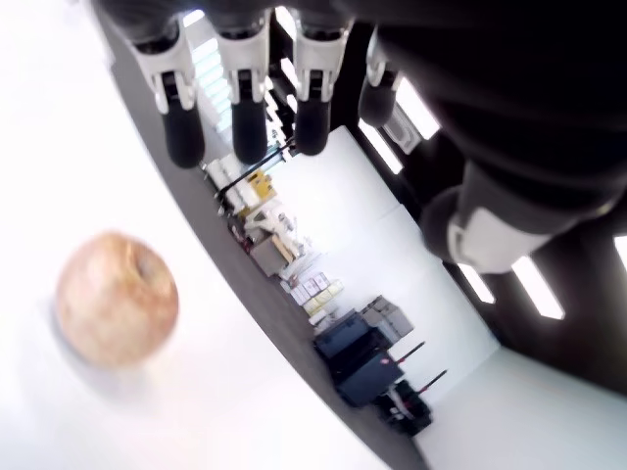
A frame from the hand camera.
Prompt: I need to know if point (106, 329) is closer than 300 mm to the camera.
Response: yes

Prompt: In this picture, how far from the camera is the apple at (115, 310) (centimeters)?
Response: approx. 19 cm

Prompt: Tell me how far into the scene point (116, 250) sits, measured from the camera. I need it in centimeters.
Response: approx. 21 cm

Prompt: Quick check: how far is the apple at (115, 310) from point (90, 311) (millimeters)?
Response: approx. 15 mm

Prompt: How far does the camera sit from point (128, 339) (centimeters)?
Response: approx. 19 cm

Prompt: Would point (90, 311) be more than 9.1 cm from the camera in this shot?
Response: yes

